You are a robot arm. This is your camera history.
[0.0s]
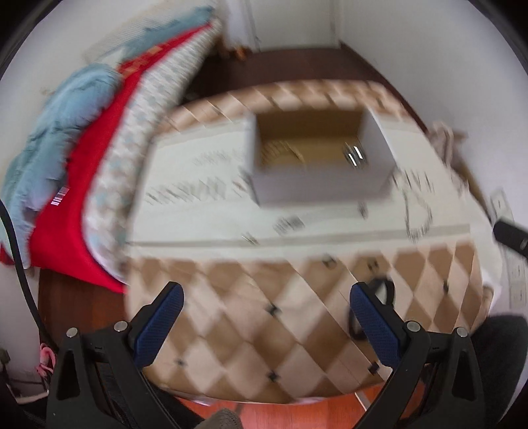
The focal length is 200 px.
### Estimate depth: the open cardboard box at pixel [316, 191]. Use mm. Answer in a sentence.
From the viewpoint of this photo, the open cardboard box at pixel [316, 191] is 231 mm away.

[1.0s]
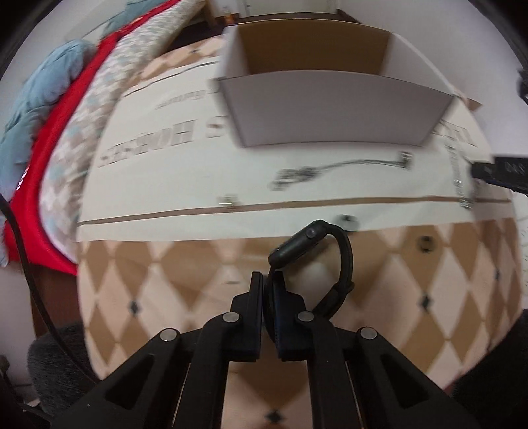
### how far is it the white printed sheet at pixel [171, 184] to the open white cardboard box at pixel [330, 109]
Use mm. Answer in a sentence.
The white printed sheet at pixel [171, 184] and the open white cardboard box at pixel [330, 109] are 141 mm apart.

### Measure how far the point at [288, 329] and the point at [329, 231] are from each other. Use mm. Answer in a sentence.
A straight line from the point at [288, 329] to the point at [329, 231] would be 62 mm long.

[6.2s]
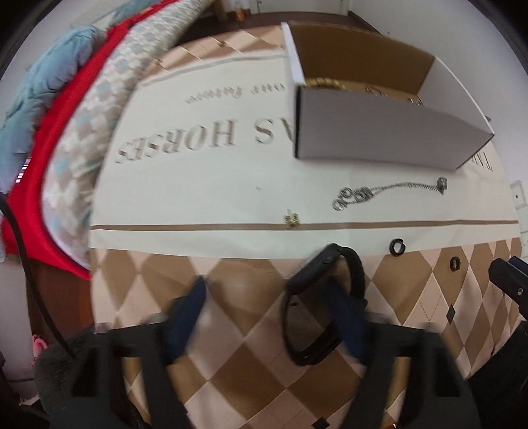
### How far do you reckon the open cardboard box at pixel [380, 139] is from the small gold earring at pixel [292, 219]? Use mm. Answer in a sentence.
The real-world distance between the open cardboard box at pixel [380, 139] and the small gold earring at pixel [292, 219] is approximately 87 mm.

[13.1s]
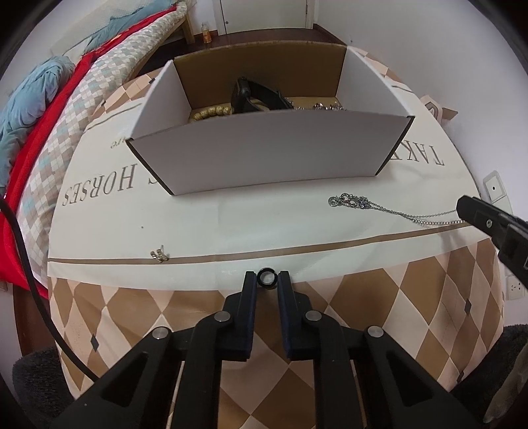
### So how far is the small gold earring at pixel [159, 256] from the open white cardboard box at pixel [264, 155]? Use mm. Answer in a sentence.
The open white cardboard box at pixel [264, 155] lies at a distance from the small gold earring at pixel [159, 256] of about 107 mm.

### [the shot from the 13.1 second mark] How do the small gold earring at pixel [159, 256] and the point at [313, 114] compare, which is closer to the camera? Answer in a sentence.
The nearer to the camera, of the small gold earring at pixel [159, 256] and the point at [313, 114], is the point at [313, 114].

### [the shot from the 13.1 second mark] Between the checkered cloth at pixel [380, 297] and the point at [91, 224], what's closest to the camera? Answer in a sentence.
Of the checkered cloth at pixel [380, 297] and the point at [91, 224], the camera is closer to the checkered cloth at pixel [380, 297].

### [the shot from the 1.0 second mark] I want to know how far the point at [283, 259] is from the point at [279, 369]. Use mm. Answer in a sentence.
The distance from the point at [283, 259] to the point at [279, 369] is 82 mm.

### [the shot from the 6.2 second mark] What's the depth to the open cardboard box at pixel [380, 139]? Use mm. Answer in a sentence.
In camera coordinates, the open cardboard box at pixel [380, 139] has a depth of 117 mm.

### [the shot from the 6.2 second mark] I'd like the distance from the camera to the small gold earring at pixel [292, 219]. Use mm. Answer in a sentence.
The z-distance from the camera to the small gold earring at pixel [292, 219] is 141 mm.

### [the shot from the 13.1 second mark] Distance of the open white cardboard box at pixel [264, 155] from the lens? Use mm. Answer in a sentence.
Seen from the camera, the open white cardboard box at pixel [264, 155] lies at a depth of 123 mm.

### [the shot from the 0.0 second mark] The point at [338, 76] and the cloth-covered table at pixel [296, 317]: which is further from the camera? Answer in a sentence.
Ranking the point at [338, 76] and the cloth-covered table at pixel [296, 317] by depth, the farther comes out as the point at [338, 76].

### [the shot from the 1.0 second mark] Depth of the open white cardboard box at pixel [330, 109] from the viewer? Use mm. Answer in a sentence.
The z-distance from the camera to the open white cardboard box at pixel [330, 109] is 118 mm.

